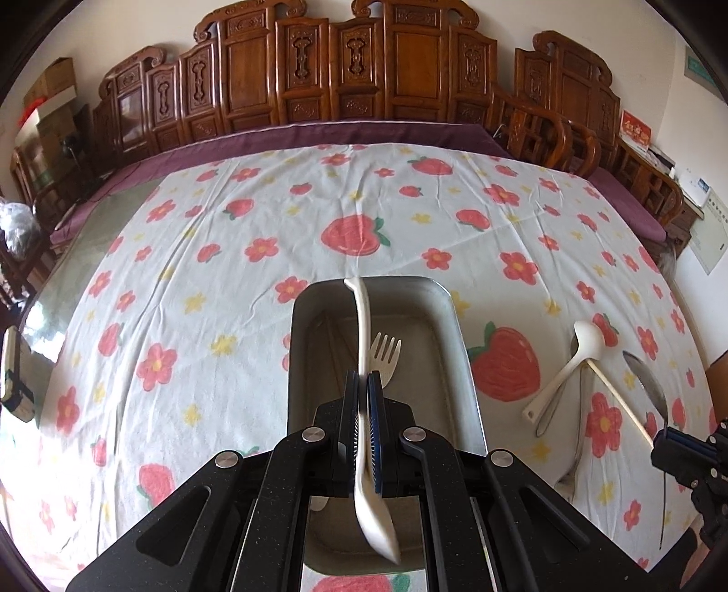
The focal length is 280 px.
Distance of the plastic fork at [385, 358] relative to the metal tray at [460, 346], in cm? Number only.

6.7

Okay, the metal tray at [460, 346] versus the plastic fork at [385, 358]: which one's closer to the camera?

metal tray

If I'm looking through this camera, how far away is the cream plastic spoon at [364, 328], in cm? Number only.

13.9

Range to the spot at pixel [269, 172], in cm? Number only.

44.5

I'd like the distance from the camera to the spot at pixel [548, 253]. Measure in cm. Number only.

32.6

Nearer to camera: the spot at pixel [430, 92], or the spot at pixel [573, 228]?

spot at pixel [573, 228]

